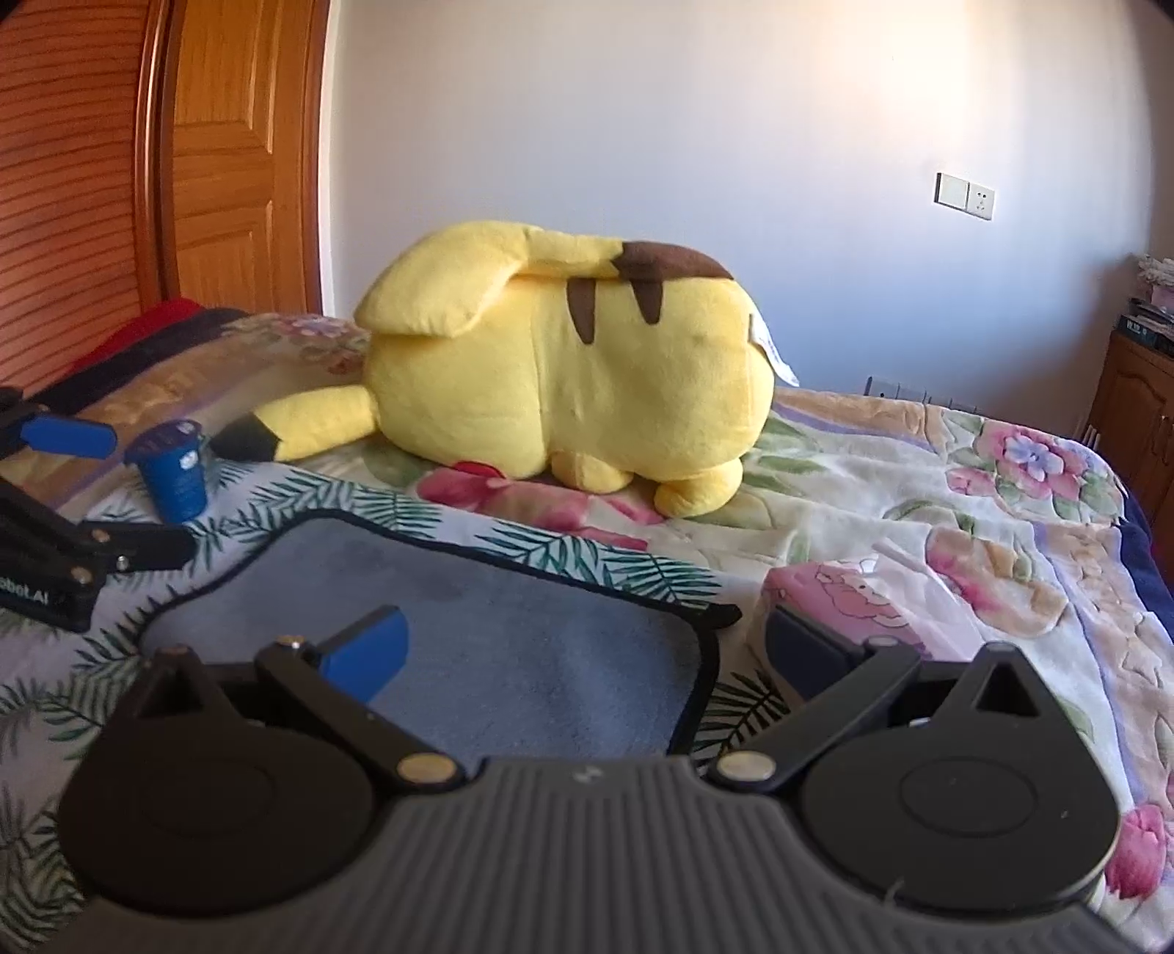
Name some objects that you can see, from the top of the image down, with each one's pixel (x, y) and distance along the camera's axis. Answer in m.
1. wooden door: [242, 145], 1.104 m
2. white wall socket: [980, 200], 0.985 m
3. yellow plush toy: [519, 350], 0.449 m
4. blue plastic cup: [166, 456], 0.317 m
5. gray mat: [501, 660], 0.271 m

